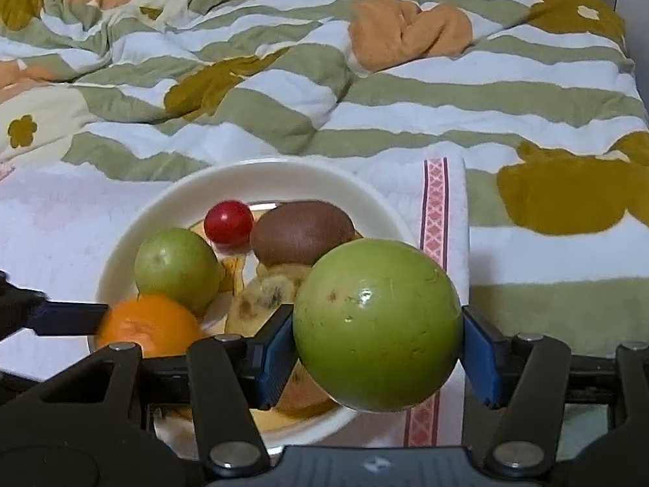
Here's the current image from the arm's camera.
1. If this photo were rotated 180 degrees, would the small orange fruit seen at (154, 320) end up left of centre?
no
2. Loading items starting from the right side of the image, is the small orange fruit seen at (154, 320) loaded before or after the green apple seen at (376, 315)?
after
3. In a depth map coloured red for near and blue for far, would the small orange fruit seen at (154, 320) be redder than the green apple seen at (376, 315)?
no
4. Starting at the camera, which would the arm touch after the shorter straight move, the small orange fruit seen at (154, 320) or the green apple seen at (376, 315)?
the green apple
